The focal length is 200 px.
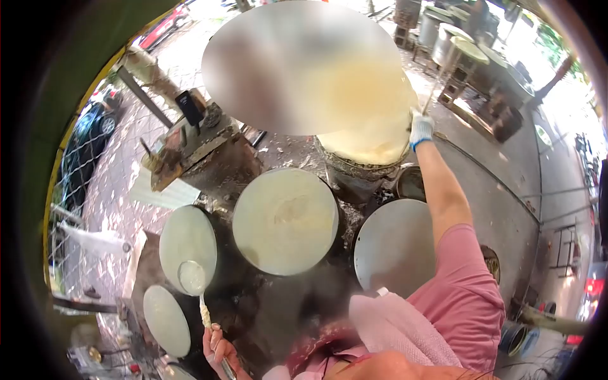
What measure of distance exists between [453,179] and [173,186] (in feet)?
4.87

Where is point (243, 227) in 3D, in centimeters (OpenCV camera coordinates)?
(-27.5, 9.3, 67.2)

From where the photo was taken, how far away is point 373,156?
2.028 ft

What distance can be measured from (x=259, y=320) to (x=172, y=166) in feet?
4.22

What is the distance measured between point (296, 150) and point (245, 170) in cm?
70.7

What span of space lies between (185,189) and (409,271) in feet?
4.83

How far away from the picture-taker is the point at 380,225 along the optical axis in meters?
0.62

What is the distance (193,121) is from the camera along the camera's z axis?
26.34 inches

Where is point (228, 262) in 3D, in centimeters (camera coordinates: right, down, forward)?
(-43.7, 29.0, 84.6)

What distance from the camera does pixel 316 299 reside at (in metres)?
1.24

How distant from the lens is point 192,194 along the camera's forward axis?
55.18 inches

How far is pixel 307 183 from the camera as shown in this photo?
69.0cm

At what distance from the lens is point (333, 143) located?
2.089 ft

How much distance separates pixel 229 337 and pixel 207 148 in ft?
5.07

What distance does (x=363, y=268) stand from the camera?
0.61m

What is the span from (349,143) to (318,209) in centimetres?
24.6

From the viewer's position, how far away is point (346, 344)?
285 millimetres

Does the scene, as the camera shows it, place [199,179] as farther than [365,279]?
Yes

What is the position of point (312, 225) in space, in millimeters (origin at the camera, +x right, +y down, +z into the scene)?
(-21, 79, 654)
